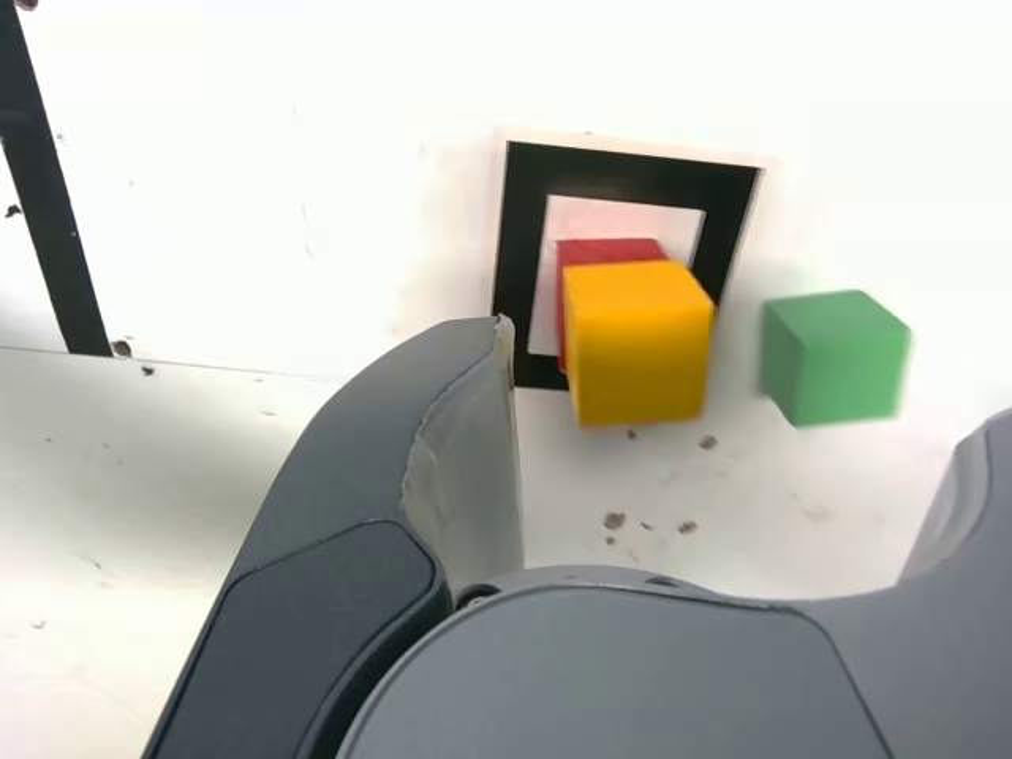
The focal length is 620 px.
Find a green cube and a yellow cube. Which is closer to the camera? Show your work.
Green cube: pixel (834, 347), depth ≈ 22.8 cm
Yellow cube: pixel (638, 317), depth ≈ 17.9 cm
Compare the depths: 17.9 < 22.8
Closer to the camera: yellow cube
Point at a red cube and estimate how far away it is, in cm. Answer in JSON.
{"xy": [571, 252], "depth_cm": 24.0}
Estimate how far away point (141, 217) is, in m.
0.246
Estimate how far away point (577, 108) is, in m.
0.224
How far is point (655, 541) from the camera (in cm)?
33.3
